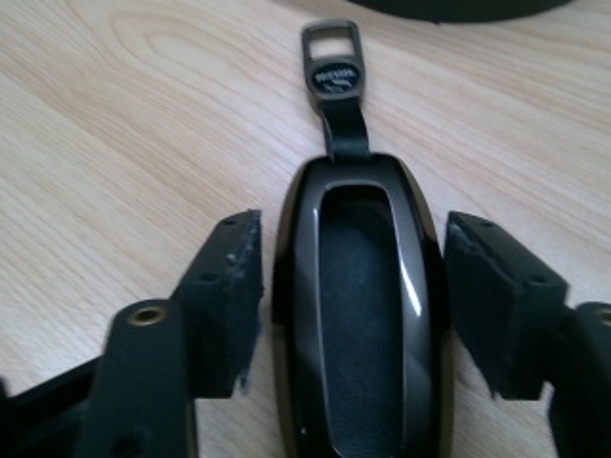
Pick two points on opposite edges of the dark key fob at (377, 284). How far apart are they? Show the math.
Real size ≈ 3.5 cm
Endpoints: (273, 284), (443, 284)
Size in the image = 443 − 273 = 170 px
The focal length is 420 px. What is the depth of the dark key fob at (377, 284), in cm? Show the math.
Distance = focal length × real size / size in the image = 420 × 3.5 / 170 = 8.6 cm
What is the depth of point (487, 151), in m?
0.130
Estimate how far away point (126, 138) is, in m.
0.141
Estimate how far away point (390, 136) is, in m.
0.135
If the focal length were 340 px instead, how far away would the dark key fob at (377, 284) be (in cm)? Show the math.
Distance = focal length × real size / size in the image = 340 × 3.5 / 170 = 7.0 cm
